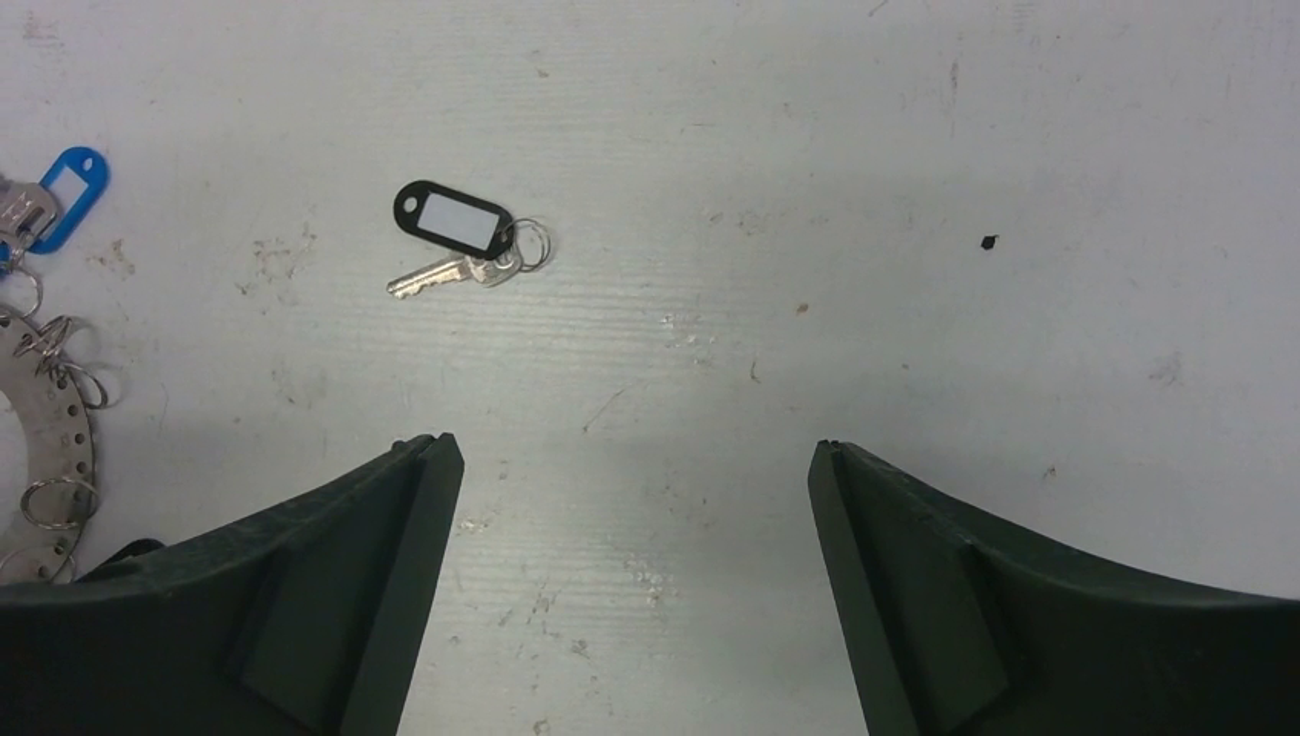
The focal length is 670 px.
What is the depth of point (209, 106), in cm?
26.1
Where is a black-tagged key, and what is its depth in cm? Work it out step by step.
Location: (448, 218)
Endpoints: (394, 199), (512, 240)
Apparent span = √((512 − 394)² + (240 − 199)²) = 125 px
Physical span ≈ 4.9 cm
Distance from the camera = focal length × physical span ÷ apparent span = 670 × 4.9 ÷ 125 = 26.3 cm
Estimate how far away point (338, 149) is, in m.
0.257
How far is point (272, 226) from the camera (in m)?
0.259
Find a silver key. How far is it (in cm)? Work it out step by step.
Location: (457, 269)
Endpoints: (389, 284), (522, 263)
Apparent span = √((522 − 389)² + (284 − 263)²) = 135 px
Physical span ≈ 5.2 cm
Distance from the camera = focal length × physical span ÷ apparent span = 670 × 5.2 ÷ 135 = 25.8 cm
